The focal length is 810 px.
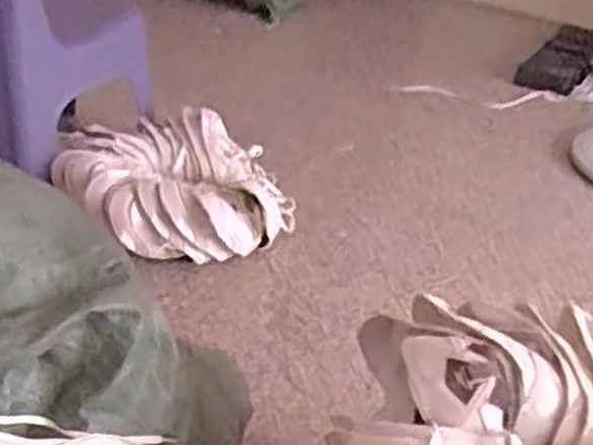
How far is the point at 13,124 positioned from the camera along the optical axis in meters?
1.450

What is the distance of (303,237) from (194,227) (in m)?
0.223

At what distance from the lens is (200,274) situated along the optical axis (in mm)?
1359

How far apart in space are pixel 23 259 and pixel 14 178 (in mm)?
90

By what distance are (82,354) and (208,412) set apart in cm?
21.7

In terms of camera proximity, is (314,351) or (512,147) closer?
(314,351)

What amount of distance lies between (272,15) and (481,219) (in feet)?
2.742

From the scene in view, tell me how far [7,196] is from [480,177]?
1.076m

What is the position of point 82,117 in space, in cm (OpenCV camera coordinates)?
(-42.4, -20.9, 159.2)

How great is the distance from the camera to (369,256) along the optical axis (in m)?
1.457

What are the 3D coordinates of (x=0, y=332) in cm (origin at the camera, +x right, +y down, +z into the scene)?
(-27.9, 10.2, 73.0)

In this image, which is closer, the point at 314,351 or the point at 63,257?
the point at 63,257

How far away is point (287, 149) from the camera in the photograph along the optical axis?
1.718 metres

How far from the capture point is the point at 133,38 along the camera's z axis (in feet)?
4.648

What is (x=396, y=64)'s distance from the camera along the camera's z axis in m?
2.010

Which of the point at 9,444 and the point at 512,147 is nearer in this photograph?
the point at 9,444

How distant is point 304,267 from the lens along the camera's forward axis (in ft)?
4.619

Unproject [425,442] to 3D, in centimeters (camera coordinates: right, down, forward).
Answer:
(10.6, 18.6, 70.3)

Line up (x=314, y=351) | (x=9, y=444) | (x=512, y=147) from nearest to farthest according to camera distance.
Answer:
(x=9, y=444), (x=314, y=351), (x=512, y=147)

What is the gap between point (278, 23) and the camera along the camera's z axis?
2049 mm

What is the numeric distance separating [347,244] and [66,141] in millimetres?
525

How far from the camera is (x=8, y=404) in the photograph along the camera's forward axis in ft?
2.439

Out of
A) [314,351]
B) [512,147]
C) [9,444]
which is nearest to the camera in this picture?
[9,444]
